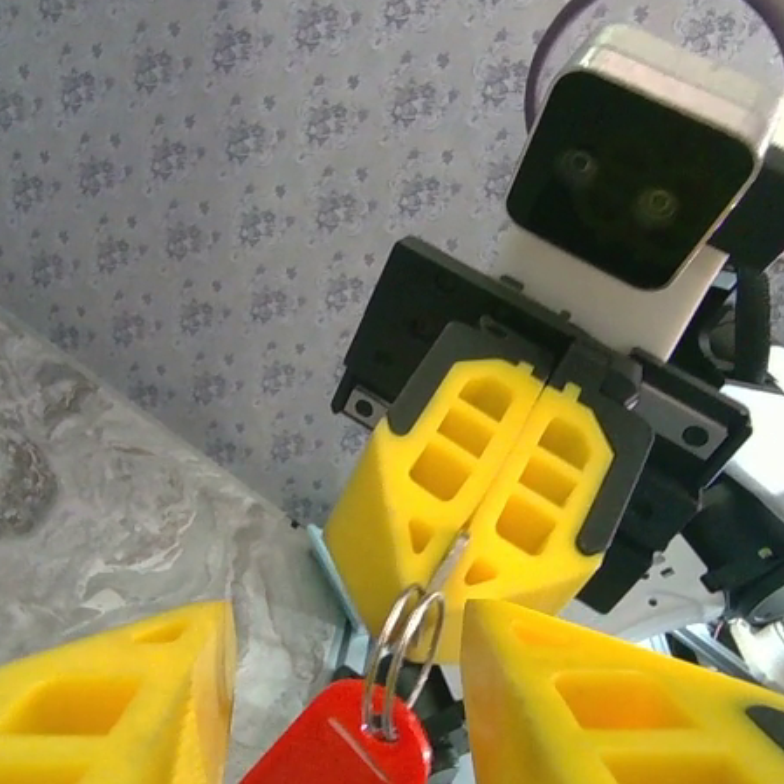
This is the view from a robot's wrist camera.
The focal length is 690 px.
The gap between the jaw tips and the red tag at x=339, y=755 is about 3.8 cm.
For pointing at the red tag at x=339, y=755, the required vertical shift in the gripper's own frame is down.
